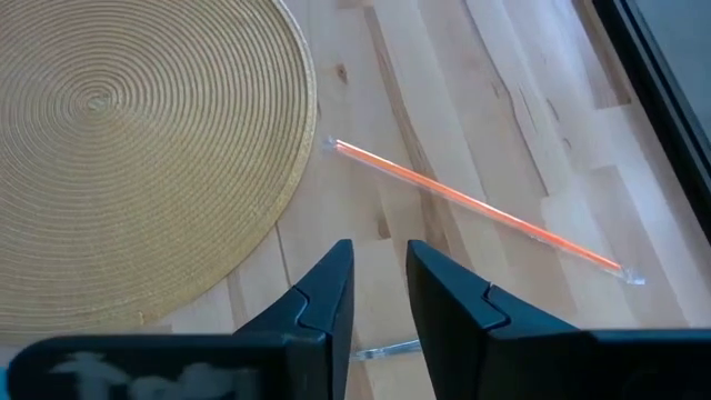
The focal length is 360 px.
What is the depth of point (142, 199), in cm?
28.0
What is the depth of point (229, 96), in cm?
30.9
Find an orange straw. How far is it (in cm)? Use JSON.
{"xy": [347, 149], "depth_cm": 30.6}
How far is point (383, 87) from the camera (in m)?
0.325
